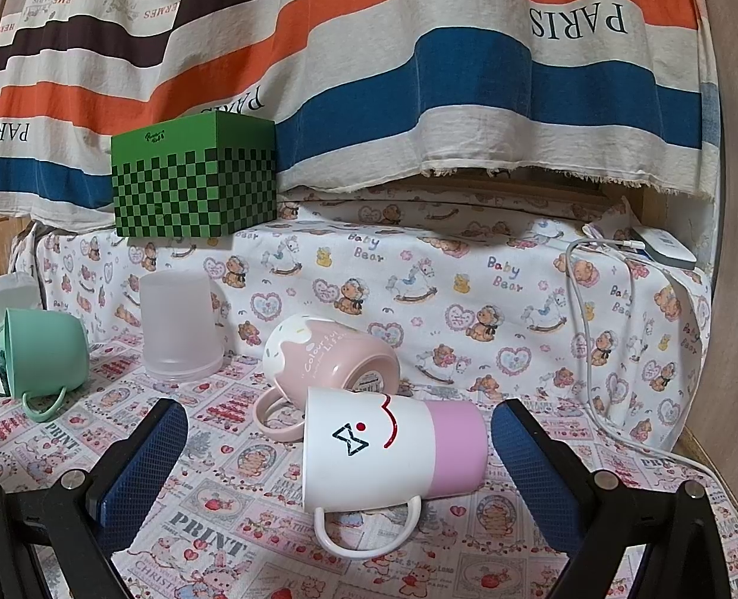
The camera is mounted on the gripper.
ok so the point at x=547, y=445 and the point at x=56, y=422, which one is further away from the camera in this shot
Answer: the point at x=56, y=422
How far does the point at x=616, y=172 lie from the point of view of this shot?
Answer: 27 centimeters
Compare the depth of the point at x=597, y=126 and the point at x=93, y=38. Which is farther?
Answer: the point at x=93, y=38
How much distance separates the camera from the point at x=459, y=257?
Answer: 32 centimeters
